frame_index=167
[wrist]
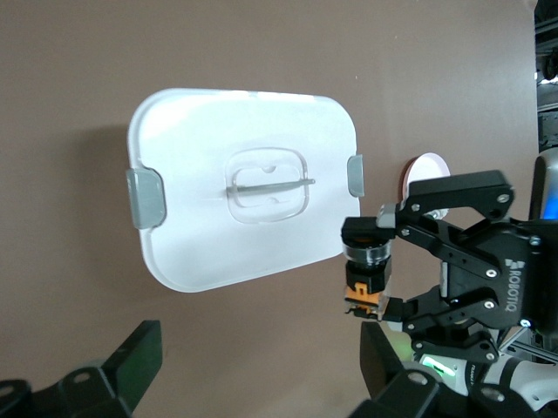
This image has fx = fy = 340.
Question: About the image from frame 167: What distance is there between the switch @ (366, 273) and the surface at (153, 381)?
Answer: 43.1 cm.

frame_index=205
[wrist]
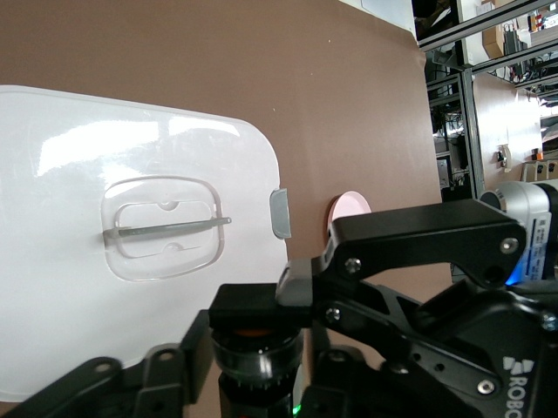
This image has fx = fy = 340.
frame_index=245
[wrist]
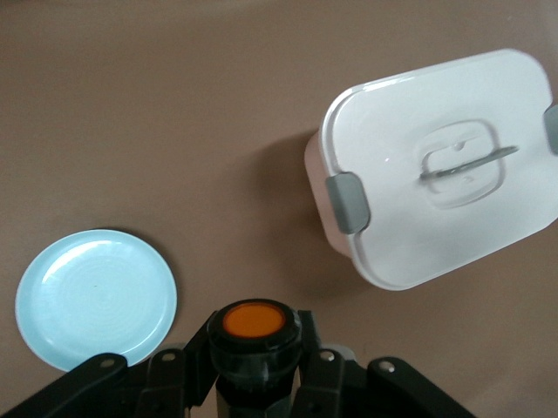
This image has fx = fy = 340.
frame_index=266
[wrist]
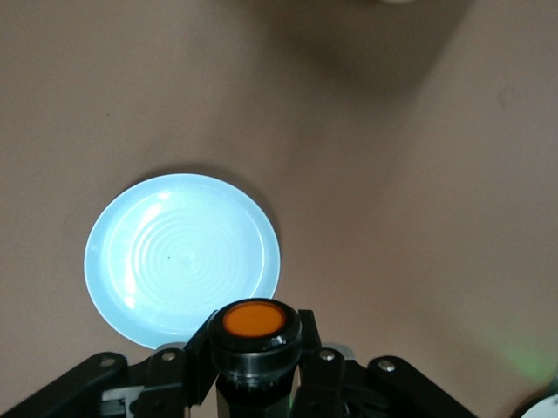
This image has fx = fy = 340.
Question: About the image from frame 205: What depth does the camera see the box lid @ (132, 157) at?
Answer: 30.8 cm.

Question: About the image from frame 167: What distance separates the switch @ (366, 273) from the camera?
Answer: 27.6 cm.

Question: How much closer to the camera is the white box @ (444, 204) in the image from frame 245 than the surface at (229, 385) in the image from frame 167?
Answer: 20.6 cm.

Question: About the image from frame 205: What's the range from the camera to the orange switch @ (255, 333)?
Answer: 11.5 cm.

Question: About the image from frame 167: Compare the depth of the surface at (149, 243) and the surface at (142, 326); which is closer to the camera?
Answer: The surface at (142, 326).

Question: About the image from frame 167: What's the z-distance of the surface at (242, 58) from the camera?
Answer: 57.8 cm.

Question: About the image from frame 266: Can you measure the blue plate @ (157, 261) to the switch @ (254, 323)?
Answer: 23.9 cm.

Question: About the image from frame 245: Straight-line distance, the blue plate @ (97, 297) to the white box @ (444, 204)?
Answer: 44.9 cm.

